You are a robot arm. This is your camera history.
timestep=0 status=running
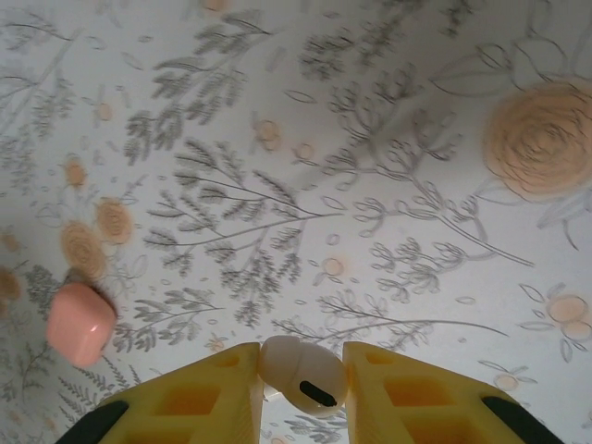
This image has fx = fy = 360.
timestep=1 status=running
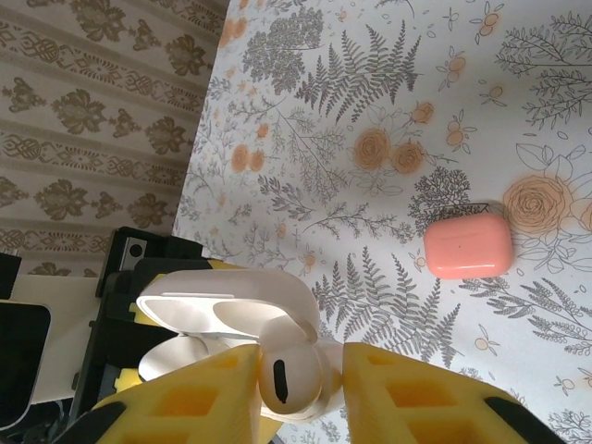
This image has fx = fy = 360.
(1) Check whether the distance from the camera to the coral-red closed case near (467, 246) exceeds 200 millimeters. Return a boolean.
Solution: true
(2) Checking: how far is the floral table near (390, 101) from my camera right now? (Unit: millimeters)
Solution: 333 millimeters
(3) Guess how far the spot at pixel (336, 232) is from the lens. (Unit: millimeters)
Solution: 362 millimeters
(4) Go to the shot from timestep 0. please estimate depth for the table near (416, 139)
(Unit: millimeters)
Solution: 140 millimeters
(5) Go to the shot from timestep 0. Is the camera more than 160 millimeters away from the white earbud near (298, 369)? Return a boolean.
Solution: false
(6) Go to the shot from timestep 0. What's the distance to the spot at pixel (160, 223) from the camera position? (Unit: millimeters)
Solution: 204 millimeters
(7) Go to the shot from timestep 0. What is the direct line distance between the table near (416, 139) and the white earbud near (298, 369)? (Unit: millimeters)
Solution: 99 millimeters
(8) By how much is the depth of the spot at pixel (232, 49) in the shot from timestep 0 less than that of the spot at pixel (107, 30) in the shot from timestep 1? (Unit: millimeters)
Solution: 380 millimeters
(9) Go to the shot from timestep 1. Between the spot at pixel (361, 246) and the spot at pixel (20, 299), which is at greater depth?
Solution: the spot at pixel (361, 246)
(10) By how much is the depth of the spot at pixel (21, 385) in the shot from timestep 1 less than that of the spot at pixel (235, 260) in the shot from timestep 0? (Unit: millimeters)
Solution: 66 millimeters
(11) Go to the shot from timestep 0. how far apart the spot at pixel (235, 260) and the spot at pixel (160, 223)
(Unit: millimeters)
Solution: 51 millimeters
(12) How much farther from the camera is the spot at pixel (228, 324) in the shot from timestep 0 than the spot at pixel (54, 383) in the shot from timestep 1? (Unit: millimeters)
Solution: 62 millimeters
